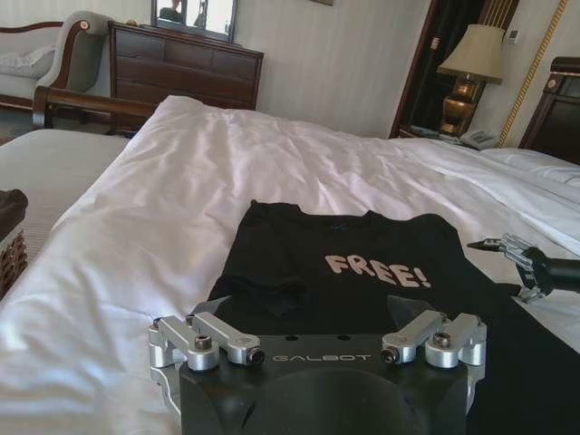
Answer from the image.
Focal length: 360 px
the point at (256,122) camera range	1.43 m
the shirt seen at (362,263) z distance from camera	0.56 m
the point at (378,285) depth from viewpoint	0.52 m
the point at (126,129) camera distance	2.95 m
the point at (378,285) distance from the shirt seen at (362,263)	0.05 m
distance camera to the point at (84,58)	2.59 m
